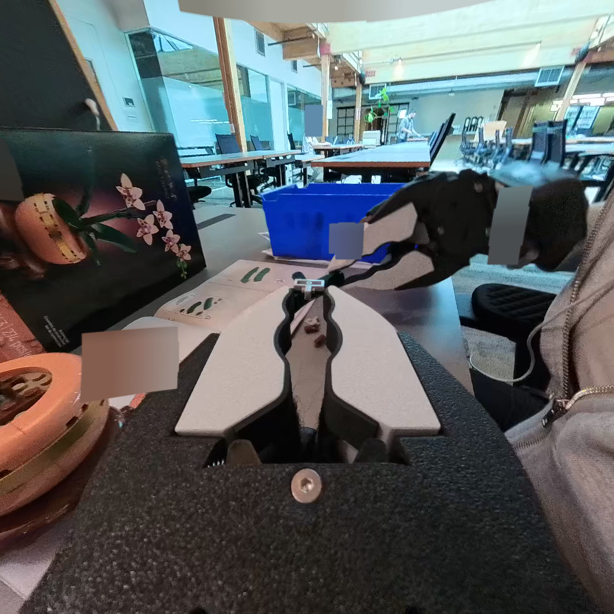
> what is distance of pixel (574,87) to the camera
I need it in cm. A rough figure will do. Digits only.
490
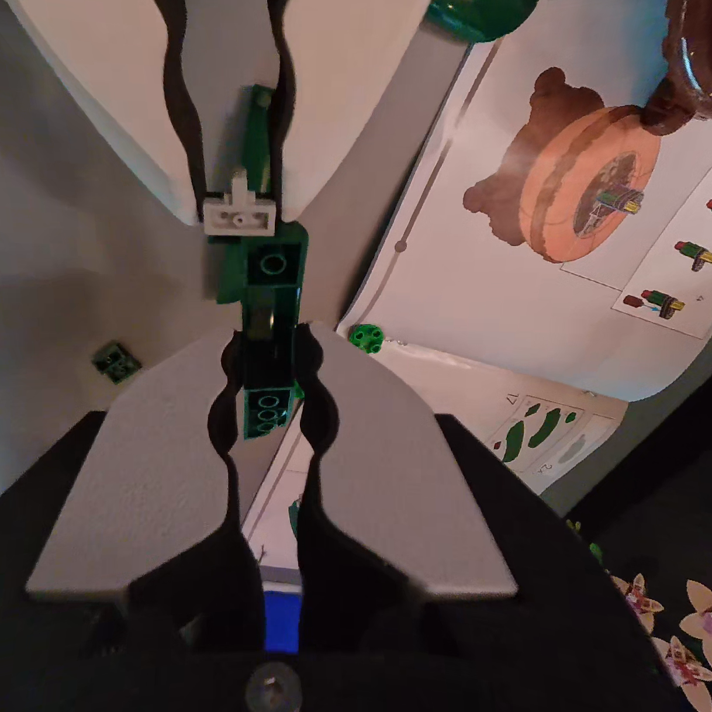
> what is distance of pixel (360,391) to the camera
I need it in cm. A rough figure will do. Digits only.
10
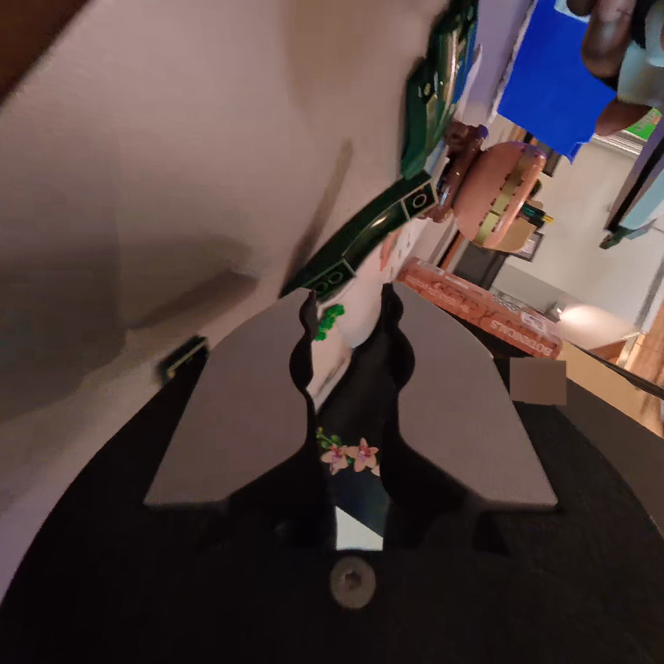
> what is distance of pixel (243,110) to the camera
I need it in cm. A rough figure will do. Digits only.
8
